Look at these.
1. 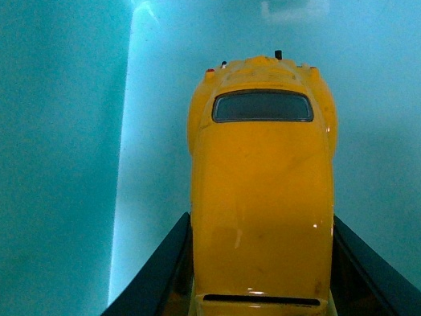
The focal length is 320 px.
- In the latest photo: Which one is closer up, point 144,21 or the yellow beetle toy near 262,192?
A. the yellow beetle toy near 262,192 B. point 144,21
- A.
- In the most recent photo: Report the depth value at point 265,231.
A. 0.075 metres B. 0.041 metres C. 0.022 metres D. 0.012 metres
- A.
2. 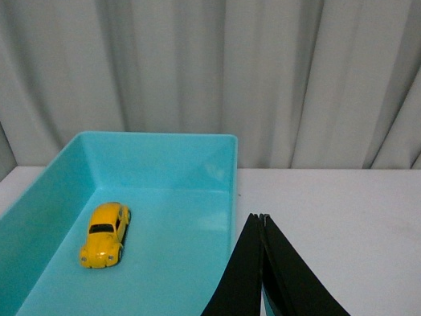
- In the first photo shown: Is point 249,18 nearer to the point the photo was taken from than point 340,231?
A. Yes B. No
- B.
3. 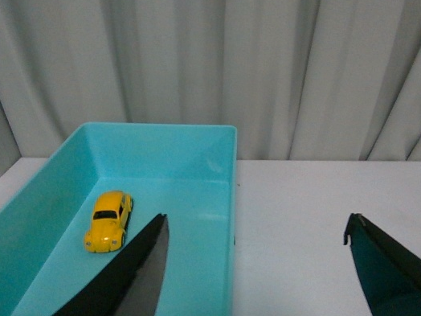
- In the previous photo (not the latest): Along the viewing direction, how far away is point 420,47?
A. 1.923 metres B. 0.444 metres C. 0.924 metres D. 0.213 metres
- B.
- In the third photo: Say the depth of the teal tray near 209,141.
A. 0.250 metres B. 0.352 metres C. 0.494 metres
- C.
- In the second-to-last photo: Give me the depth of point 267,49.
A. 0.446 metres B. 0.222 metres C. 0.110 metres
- A.
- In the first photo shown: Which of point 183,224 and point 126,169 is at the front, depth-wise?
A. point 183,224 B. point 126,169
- A.
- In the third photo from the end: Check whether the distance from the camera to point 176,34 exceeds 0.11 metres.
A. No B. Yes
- B.
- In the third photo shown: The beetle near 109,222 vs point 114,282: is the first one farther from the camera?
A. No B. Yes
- B.
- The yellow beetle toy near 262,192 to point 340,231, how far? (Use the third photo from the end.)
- 0.025 metres
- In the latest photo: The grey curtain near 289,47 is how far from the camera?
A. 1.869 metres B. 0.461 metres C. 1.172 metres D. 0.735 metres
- B.
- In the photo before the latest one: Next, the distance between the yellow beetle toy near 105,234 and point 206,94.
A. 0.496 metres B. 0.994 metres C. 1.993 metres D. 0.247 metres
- D.
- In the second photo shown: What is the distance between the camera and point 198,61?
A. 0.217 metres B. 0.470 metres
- B.
